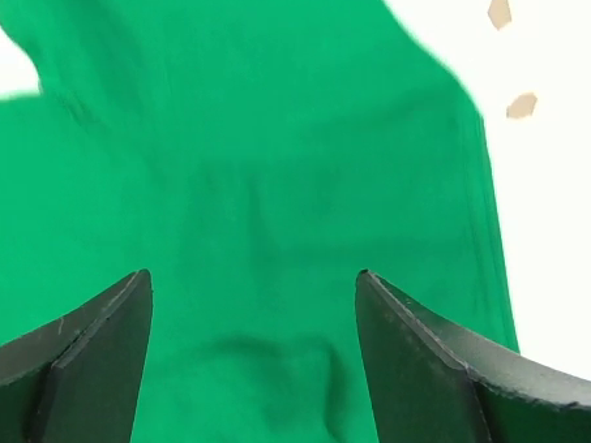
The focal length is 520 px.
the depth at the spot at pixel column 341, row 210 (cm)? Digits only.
24.7
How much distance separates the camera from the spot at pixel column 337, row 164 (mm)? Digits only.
246
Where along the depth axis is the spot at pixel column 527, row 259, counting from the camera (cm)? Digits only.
24.3
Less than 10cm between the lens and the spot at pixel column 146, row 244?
no
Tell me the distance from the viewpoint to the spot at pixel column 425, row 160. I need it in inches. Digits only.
9.6
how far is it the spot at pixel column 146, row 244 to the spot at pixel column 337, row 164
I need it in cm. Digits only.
10.3
